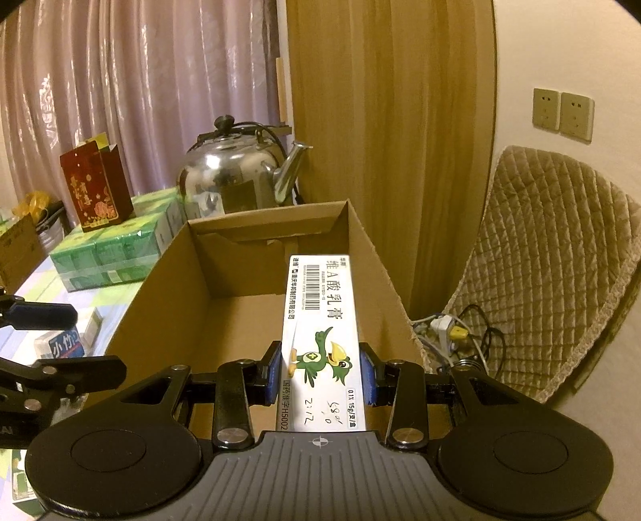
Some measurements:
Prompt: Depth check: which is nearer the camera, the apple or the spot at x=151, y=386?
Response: can't see any apple

Prompt: what's the real distance the spot at x=232, y=77 to the spot at x=296, y=351
(in cm)
Response: 142.0

